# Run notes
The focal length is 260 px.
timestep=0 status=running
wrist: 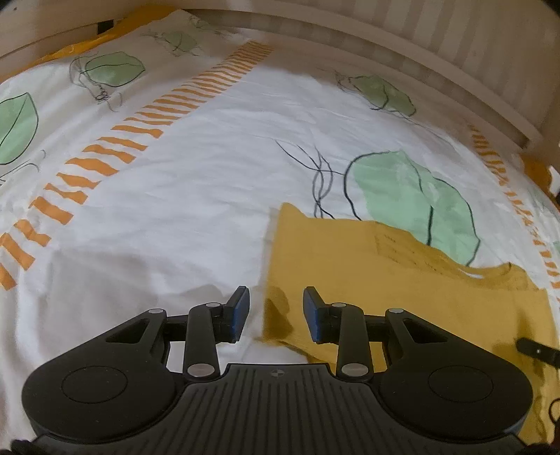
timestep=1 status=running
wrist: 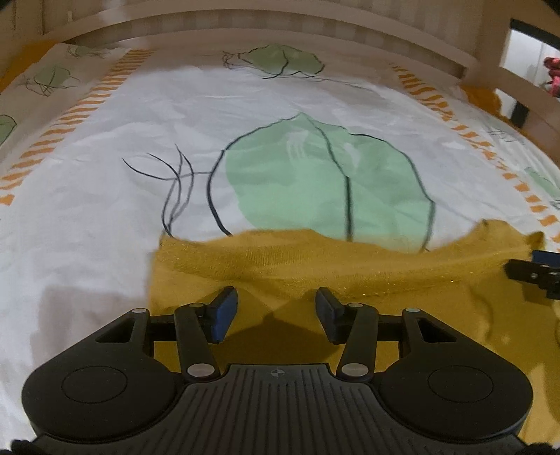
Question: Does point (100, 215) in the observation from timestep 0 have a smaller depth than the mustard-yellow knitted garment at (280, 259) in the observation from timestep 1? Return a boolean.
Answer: false

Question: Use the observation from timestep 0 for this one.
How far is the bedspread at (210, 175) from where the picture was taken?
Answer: about 0.298 m

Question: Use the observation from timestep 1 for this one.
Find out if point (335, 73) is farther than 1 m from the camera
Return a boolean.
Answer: false

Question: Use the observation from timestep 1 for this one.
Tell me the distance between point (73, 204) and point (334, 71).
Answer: about 0.679 m

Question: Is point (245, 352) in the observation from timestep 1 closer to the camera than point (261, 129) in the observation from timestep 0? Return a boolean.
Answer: true

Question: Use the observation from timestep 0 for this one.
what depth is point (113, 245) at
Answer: about 0.203 m

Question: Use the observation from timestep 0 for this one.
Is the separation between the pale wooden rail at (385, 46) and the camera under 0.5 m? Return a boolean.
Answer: false

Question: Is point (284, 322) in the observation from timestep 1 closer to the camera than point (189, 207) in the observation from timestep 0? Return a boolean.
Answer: true

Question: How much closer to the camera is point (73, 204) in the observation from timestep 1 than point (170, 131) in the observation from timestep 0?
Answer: 0.133 m

